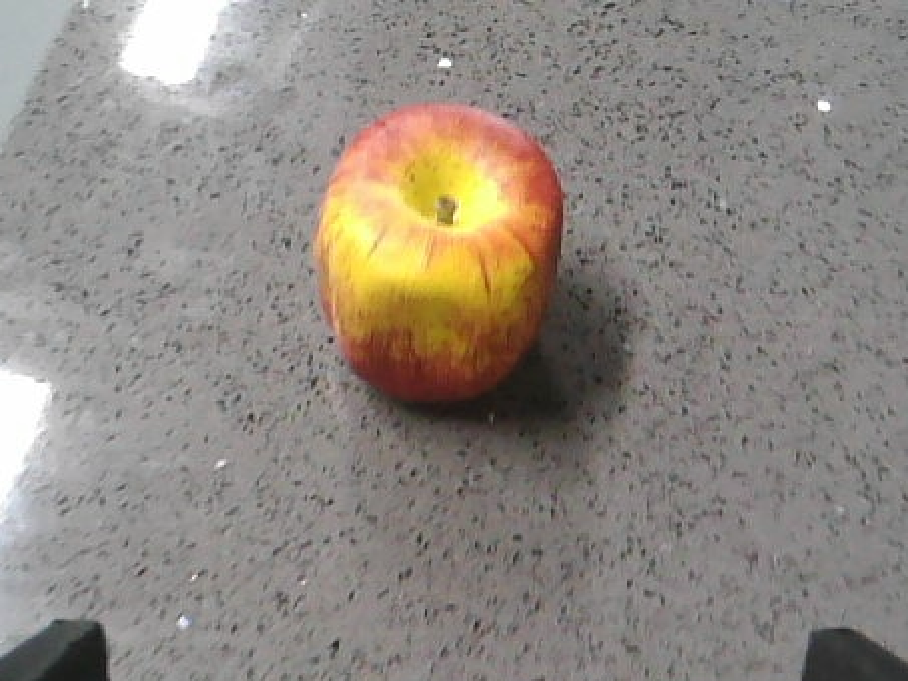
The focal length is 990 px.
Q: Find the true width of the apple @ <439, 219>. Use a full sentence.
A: The real-world width of the apple @ <439, 219> is close to 6.3 cm.
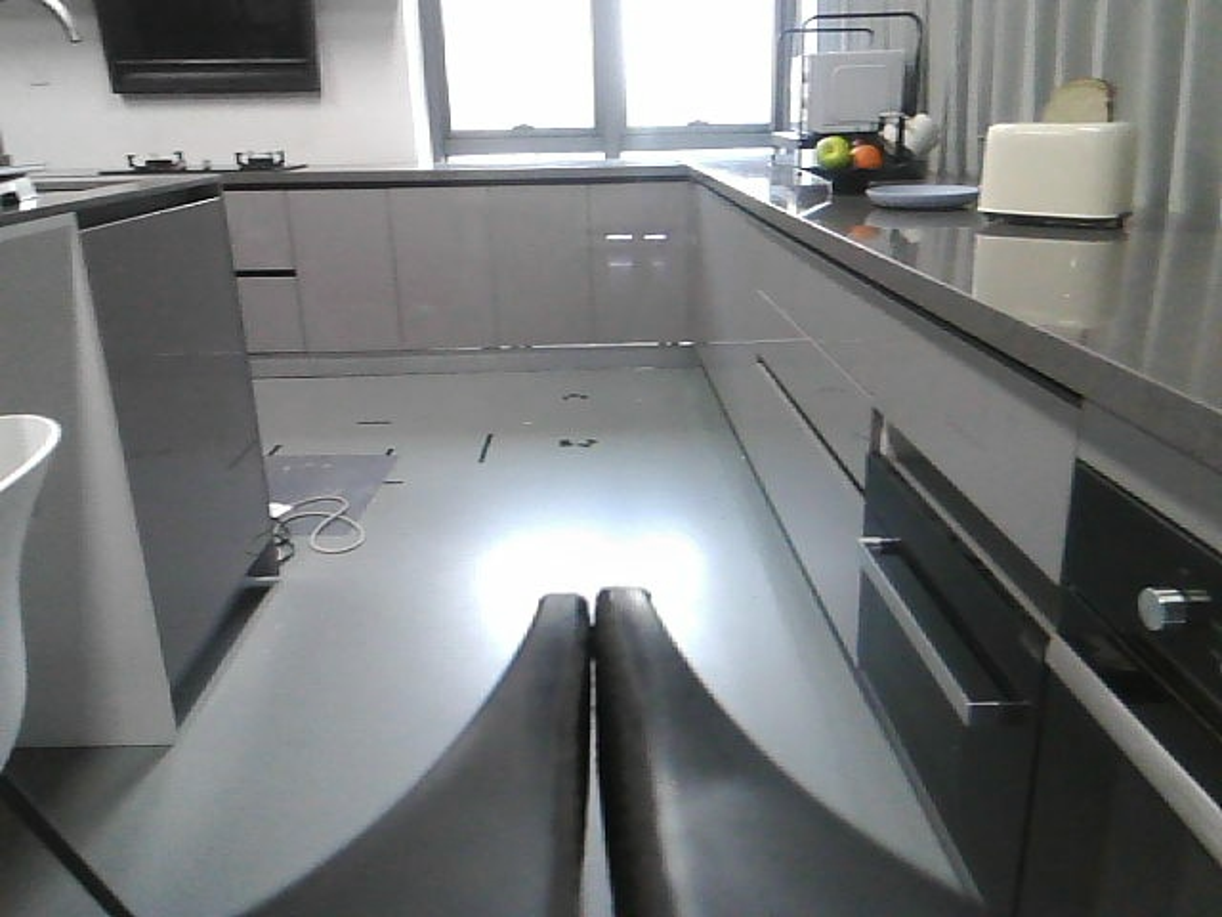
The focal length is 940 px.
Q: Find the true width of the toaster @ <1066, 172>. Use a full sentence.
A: The real-world width of the toaster @ <1066, 172> is close to 15.1 cm.
